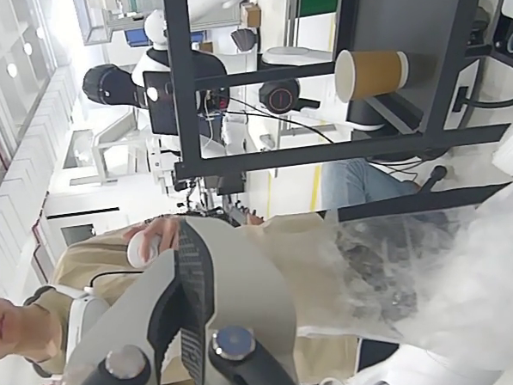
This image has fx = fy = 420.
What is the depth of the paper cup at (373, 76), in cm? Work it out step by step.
True size ≈ 10.6 cm
Edges: (334, 76), (407, 76)
Size in the image = 407 − 334 = 73 px
Depth = focal length × true size ÷ size in the image = 420 × 10.6 ÷ 73 = 61.0 cm
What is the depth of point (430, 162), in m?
1.59
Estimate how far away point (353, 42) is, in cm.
77.0
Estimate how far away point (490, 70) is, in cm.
124.6
